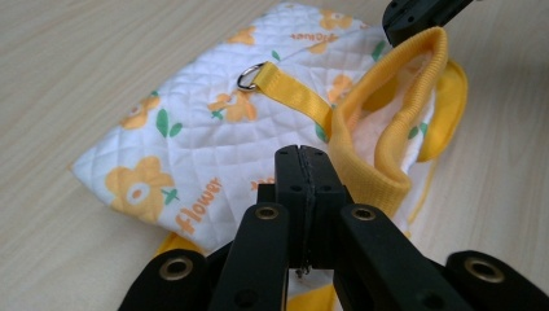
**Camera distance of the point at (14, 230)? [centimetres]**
Roughly 14.6 centimetres.

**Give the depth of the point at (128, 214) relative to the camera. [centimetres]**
Roughly 13.2 centimetres.

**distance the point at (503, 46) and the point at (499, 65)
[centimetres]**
Roughly 3.5 centimetres.

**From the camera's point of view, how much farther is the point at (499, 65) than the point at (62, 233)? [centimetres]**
Roughly 11.5 centimetres.

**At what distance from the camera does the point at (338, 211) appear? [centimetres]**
Roughly 7.6 centimetres.

